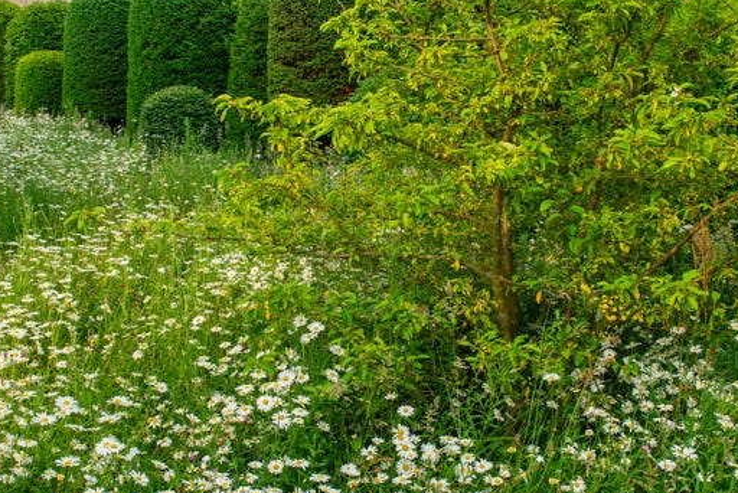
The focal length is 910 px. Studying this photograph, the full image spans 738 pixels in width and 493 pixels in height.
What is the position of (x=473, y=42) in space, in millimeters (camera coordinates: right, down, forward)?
(437, -857, 3832)

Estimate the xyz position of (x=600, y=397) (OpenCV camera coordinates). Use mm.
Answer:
(950, 619, 3764)

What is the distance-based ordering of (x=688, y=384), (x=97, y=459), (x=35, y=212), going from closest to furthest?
1. (x=97, y=459)
2. (x=688, y=384)
3. (x=35, y=212)

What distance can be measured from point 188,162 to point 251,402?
6070 millimetres

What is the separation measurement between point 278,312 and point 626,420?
1.65m

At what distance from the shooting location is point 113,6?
14759mm

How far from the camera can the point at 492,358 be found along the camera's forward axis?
3.67 metres

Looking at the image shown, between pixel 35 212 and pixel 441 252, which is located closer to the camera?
pixel 441 252

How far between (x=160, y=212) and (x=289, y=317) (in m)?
2.90

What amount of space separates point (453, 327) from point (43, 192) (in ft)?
17.9

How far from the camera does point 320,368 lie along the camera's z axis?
4143 mm

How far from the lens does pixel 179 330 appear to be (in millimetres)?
4583

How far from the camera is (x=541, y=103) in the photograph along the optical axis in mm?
3987

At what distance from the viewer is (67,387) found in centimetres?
387

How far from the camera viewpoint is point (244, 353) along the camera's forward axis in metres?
4.32

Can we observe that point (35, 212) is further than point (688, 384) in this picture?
Yes

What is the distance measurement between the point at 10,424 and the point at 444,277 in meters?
1.97

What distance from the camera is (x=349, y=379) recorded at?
3.55 m

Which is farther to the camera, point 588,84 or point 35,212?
point 35,212

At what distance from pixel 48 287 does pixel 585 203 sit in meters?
2.98

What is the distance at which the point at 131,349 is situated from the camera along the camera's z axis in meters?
4.60

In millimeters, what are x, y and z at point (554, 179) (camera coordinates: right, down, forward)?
(768, -278, 3798)

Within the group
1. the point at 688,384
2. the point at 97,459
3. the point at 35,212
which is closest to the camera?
the point at 97,459
